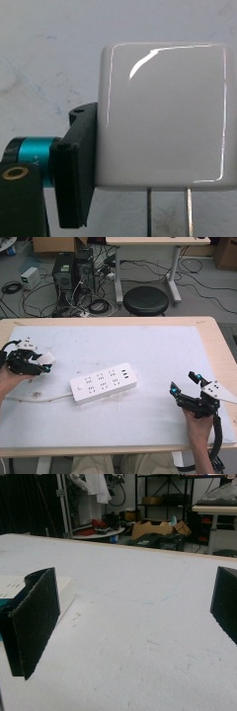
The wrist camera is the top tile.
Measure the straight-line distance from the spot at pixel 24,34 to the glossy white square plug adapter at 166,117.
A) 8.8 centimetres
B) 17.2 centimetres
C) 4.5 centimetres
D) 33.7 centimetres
B
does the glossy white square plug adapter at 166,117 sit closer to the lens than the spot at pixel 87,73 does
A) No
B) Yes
B
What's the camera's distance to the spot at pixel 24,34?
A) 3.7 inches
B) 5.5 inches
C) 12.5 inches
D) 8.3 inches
D
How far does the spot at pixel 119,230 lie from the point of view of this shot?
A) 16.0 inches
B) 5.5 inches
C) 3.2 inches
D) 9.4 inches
B
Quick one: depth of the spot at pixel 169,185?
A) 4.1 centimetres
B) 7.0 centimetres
B
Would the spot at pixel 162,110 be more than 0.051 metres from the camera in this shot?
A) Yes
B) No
A
